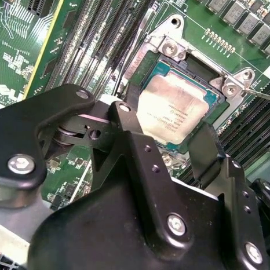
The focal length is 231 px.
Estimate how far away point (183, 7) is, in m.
0.12
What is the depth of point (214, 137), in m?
0.13
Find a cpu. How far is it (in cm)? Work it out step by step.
Location: (170, 108)
Endpoints: (142, 90), (198, 123)
Apparent size = sqrt((198 - 142)^2 + (123 - 90)^2) = 65 px
Physical size ≈ 4.4 cm
Depth = focal length * physical size / apparent size = 231 * 4.4 / 65 = 15.6 cm
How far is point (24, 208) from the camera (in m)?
0.06
